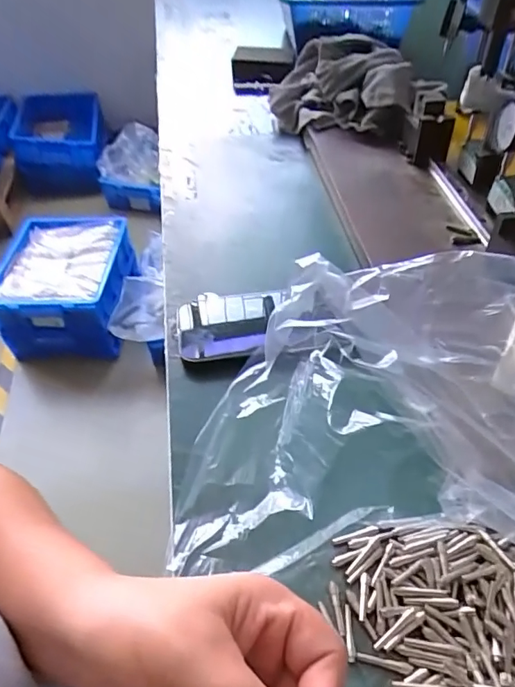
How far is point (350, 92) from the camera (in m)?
0.610
